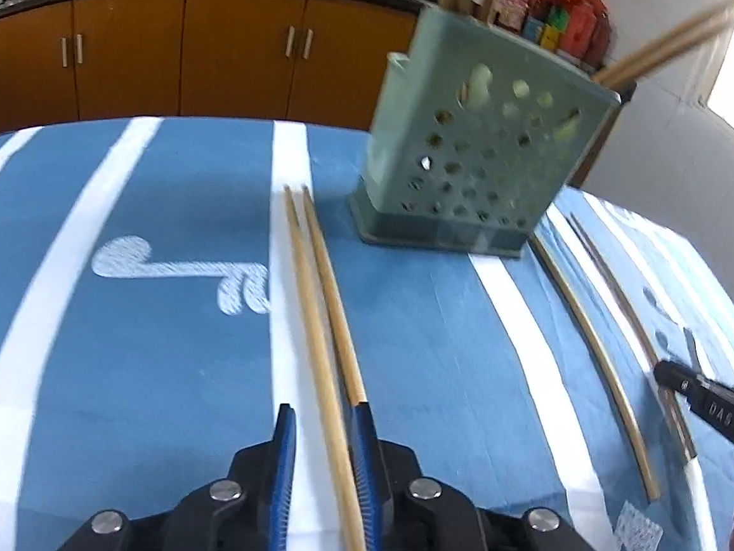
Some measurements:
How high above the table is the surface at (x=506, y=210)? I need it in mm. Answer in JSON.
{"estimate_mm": 39}

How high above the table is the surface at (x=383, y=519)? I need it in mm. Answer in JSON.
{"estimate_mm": 66}

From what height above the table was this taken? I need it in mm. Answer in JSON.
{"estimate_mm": 143}

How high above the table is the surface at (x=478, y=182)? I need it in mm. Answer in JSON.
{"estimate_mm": 55}

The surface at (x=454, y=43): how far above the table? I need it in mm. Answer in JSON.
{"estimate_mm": 130}

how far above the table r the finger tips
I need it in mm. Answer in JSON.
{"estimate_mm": 23}

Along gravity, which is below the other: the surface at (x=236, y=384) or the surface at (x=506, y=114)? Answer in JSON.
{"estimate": "surface at (x=236, y=384)"}

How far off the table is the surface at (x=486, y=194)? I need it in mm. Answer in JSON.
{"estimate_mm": 48}

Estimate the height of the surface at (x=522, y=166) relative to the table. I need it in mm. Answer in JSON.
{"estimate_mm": 74}

